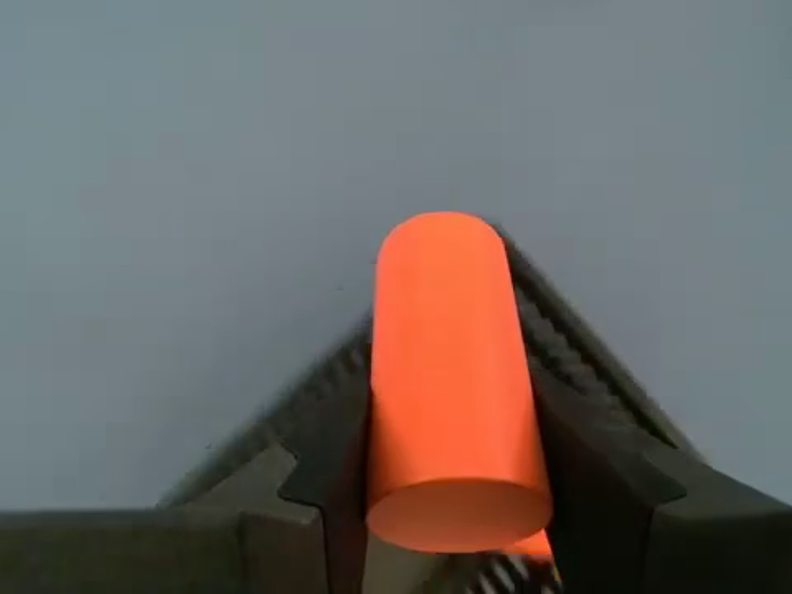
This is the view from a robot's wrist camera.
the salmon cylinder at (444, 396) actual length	66 mm
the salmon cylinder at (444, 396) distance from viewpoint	86 mm
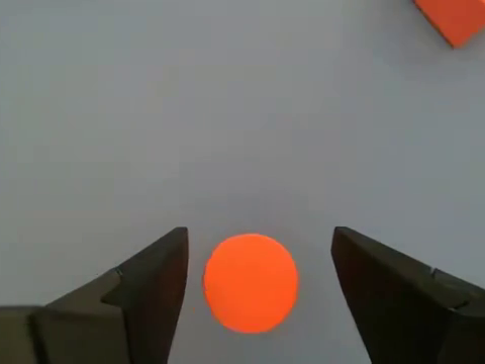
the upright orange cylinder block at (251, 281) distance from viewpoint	94 mm
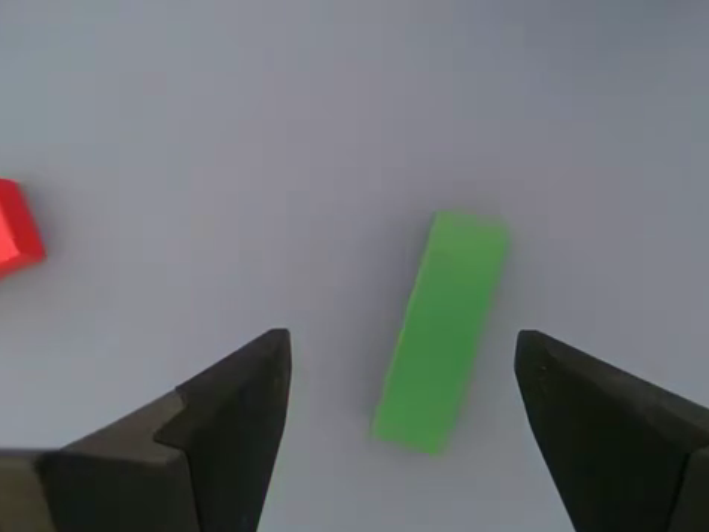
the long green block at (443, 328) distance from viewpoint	151 mm
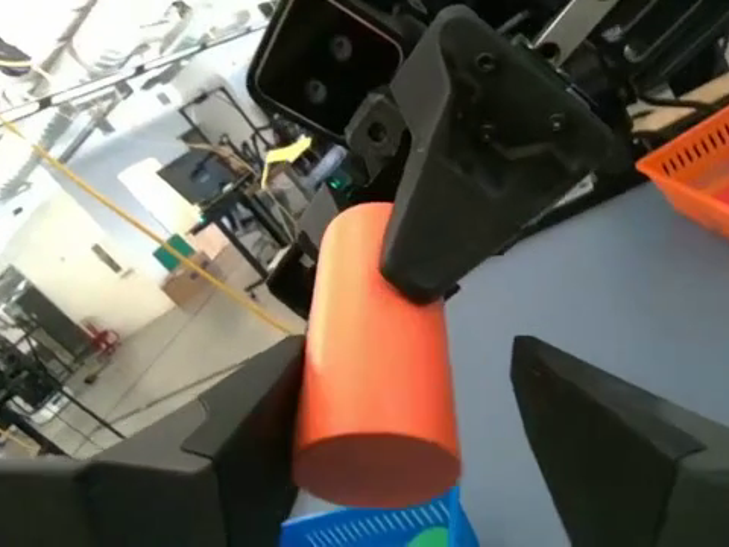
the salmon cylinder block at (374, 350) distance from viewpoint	91 mm
